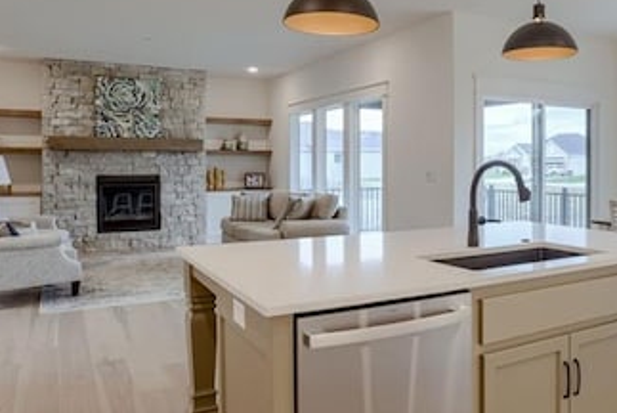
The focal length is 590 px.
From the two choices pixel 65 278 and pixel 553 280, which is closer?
pixel 553 280

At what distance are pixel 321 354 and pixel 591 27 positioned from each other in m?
5.35

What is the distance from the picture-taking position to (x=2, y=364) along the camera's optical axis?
406 cm

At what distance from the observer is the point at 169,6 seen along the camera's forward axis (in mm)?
5500

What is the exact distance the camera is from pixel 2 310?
545 centimetres

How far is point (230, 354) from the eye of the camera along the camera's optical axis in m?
2.09

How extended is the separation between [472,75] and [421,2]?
0.85m

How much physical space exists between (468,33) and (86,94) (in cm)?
573

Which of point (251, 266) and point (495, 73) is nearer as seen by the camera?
point (251, 266)

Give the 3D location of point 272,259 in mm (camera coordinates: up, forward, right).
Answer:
(-192, 2285, -120)

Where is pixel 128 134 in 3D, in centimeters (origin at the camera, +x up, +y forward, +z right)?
(106, 896, -249)

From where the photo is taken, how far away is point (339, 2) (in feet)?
7.39

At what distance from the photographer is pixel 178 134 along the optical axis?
9.21 m

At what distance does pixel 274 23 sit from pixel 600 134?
3744 millimetres

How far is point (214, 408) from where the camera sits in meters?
2.74

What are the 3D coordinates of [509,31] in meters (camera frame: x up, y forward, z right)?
(1.72, 5.43, 1.97)

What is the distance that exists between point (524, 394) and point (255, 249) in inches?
47.2

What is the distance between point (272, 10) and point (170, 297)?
2774 mm

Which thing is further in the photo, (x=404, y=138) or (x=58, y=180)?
(x=58, y=180)

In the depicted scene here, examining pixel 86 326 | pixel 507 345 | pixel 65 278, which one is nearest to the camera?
pixel 507 345

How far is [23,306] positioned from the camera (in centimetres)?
556

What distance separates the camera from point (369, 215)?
744 cm

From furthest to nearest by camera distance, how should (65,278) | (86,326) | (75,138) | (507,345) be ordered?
(75,138)
(65,278)
(86,326)
(507,345)
